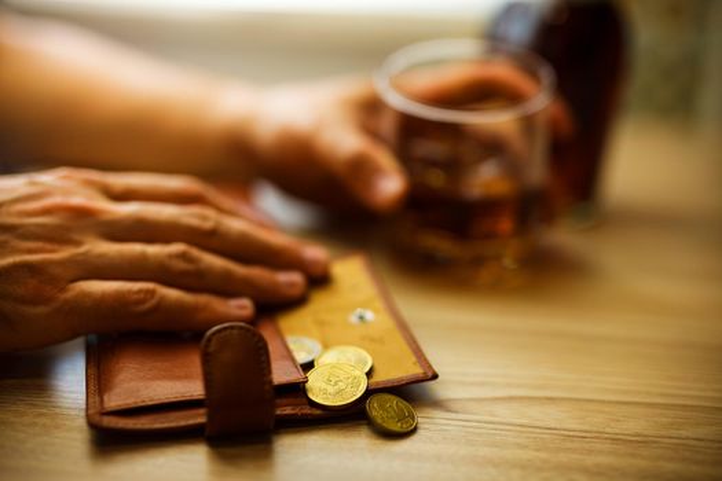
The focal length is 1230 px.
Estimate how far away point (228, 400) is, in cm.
42.0
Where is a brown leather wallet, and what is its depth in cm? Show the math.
Pixel: (246, 363)
Edge pixels: (87, 401), (406, 325)
Size in pixels = √((406 - 87)² + (401 - 325)²) = 328 px
Real size ≈ 11.6 cm
Distance = focal length · real size / size in pixels = 1230 · 11.6 / 328 = 43.5 cm
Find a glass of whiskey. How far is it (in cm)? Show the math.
Pixel: (469, 149)
Edge pixels: (458, 39), (480, 264)
Size in pixels = √((480 - 458)² + (264 - 39)²) = 226 px
Real size ≈ 10.2 cm
Distance = focal length · real size / size in pixels = 1230 · 10.2 / 226 = 55.5 cm
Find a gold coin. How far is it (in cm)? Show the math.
Pixel: (336, 385)
Edge pixels: (305, 386), (367, 382)
Size in pixels = √((367 - 305)² + (386 - 382)²) = 62 px
Real size ≈ 2.2 cm
Distance = focal length · real size / size in pixels = 1230 · 2.2 / 62 = 43.6 cm
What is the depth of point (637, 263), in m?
0.562
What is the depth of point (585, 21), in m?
0.554
